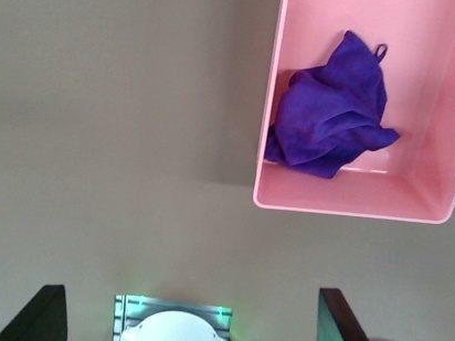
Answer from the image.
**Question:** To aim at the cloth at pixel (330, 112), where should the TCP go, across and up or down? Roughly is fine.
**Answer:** Right by 137 millimeters, up by 54 millimeters

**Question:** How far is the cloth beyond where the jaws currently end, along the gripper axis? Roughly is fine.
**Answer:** About 341 millimeters

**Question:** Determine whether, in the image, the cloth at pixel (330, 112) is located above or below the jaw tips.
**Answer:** Above

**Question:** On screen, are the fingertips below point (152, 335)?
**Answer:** No

